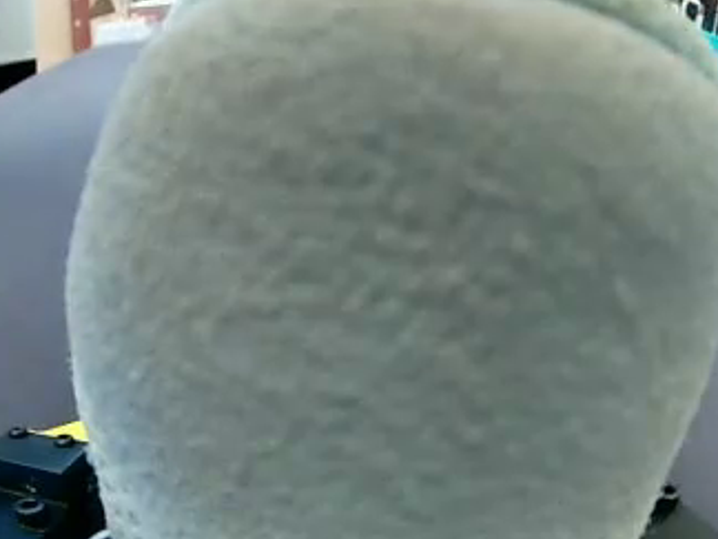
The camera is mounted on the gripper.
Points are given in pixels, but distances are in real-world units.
The point at (211,302) and the point at (58,25) sit about 476 cm from each other.
The estimated distance from the point at (60,415) to the point at (586,517) is 15 cm.
The point at (433,171) appears at a camera distance of 4 cm.
The depth of the point at (60,415) is 12 cm.
The depth of the point at (586,517) is 4 cm.
